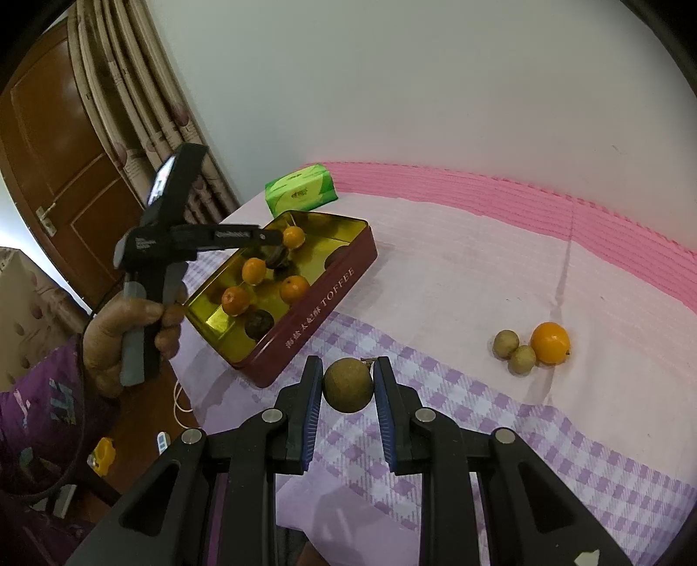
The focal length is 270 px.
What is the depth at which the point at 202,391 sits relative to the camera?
283mm

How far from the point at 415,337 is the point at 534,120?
16.25 inches

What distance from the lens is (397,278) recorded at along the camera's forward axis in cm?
31.8

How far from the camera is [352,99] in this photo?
489 millimetres

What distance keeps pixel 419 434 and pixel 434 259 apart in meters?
0.282

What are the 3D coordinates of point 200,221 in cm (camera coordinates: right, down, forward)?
(-71.7, -36.7, 115.6)

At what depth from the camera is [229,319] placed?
35.3cm

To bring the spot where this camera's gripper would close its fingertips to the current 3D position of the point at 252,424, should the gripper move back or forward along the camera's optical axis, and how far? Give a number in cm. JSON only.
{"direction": "back", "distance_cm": 5.9}

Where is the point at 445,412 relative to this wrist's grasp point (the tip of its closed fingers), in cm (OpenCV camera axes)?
(8.3, 6.1, 7.0)

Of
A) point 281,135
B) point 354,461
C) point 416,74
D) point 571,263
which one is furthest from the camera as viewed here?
point 281,135

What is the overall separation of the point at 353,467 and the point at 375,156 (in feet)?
2.036

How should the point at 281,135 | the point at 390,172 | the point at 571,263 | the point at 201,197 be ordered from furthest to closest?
the point at 201,197 > the point at 281,135 > the point at 390,172 > the point at 571,263

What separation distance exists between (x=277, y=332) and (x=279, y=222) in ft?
0.756

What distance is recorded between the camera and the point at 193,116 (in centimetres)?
90.9

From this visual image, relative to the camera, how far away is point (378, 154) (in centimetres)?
57.2

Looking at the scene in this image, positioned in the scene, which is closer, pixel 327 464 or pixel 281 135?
pixel 327 464

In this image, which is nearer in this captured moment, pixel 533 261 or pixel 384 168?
pixel 533 261

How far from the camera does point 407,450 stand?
6.3cm

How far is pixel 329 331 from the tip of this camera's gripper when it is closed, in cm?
16.3

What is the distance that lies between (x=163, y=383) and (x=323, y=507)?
4.012 ft

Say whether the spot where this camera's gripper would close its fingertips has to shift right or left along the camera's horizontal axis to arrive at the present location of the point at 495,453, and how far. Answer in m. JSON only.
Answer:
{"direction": "right", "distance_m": 0.040}

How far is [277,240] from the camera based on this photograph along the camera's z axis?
0.954 ft

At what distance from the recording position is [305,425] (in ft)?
0.243

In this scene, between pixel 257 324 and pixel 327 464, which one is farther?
pixel 257 324

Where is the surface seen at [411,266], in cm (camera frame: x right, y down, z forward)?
(8.1, -3.6, 32.4)

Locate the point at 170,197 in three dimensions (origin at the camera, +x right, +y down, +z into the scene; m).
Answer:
(-0.139, -0.078, 0.170)

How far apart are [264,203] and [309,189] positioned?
0.184 metres
